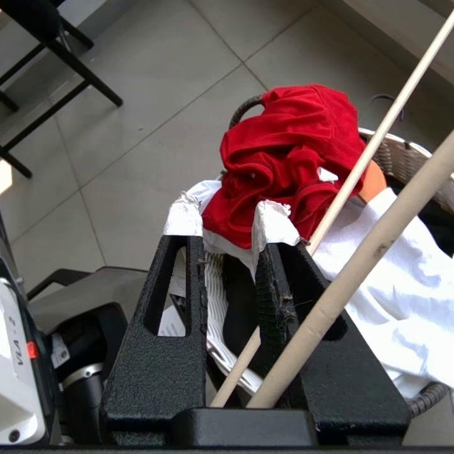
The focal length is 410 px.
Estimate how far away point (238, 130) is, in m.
0.521
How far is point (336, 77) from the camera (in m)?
0.967
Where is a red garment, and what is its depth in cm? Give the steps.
Pixel: (299, 137)
Opposite edges: (232, 242), (327, 88)
Size in the image = sqrt((327 - 232)^2 + (242 - 88)^2) = 181 px
True size ≈ 22.6 cm
Distance from the camera = focal length * true size / size in the image = 410 * 22.6 / 181 = 51.2 cm
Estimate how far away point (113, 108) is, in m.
1.341
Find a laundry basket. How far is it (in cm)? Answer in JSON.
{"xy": [400, 156], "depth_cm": 50.5}
